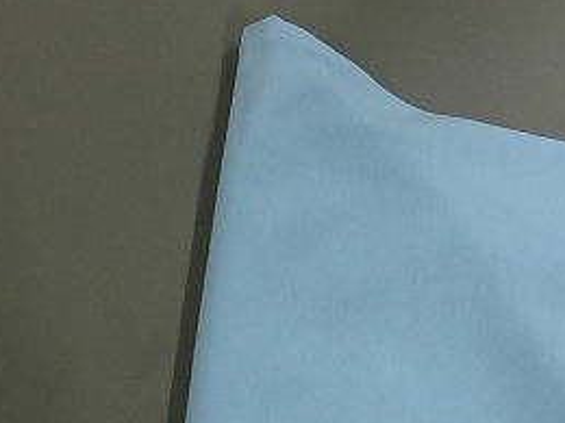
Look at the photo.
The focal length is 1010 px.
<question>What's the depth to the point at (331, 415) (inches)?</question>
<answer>Around 11.3 in</answer>
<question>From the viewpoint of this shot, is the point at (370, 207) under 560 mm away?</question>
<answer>Yes</answer>
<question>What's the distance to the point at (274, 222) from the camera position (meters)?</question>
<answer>Around 0.306 m</answer>
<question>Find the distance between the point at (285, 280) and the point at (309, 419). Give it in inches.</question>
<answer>Around 1.6 in</answer>
